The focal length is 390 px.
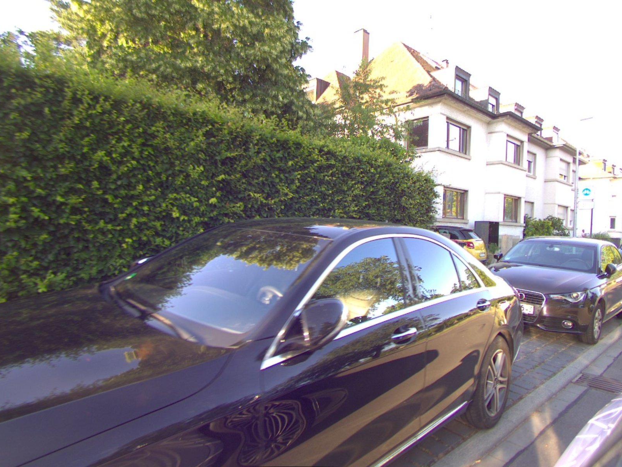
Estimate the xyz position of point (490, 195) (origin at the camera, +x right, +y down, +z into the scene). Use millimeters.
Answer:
(9176, -1871, 20345)

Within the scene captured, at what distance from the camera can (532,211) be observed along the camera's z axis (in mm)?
25315

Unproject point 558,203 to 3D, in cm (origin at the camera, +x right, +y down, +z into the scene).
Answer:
(1622, -189, 2621)

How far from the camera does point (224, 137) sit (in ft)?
19.0

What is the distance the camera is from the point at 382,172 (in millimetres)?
8740

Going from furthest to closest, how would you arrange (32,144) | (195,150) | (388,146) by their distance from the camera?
1. (388,146)
2. (195,150)
3. (32,144)

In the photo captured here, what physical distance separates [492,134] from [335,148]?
51.4 feet

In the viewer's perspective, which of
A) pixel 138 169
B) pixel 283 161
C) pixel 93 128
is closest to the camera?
pixel 93 128

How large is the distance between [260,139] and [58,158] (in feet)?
10.0

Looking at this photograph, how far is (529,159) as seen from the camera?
88.6ft

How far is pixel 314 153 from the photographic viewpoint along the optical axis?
7.44 m

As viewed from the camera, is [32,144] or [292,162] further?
[292,162]

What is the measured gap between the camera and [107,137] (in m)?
4.71

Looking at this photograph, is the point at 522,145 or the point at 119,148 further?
the point at 522,145

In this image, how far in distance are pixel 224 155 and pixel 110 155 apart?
1.63 meters

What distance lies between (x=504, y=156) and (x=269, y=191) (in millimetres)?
17170

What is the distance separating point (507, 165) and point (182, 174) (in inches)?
753

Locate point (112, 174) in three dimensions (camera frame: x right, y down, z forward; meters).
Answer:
(-2.52, -0.71, 4.76)

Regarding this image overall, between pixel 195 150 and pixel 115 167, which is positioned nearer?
pixel 115 167

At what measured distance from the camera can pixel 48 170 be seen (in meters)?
4.32

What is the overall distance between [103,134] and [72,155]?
0.44 m

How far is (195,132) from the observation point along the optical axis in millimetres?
5496

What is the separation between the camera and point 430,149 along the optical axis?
1727 centimetres
